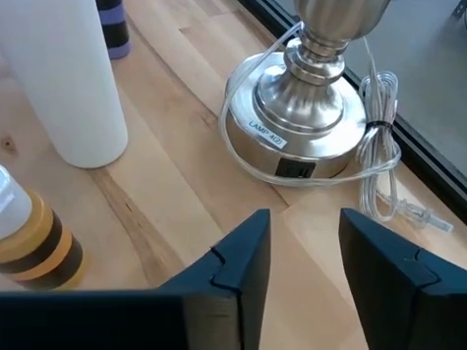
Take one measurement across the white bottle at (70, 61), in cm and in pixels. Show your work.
Physical size ~ 5.0 cm
Opposite edges: (24, 88), (104, 42)
Apparent size = sqrt((104 - 24)**2 + (88 - 42)**2) = 92 px
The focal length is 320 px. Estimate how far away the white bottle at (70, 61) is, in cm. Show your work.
Depth = focal length * physical size / apparent size = 320 * 5.0 / 92 = 17.4 cm
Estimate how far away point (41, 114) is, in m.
0.19
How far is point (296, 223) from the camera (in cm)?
24.9
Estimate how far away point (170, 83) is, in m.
0.30
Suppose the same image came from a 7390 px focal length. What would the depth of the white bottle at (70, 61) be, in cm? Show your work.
Depth = focal length * physical size / apparent size = 7390 * 5.0 / 92 = 401.6 cm
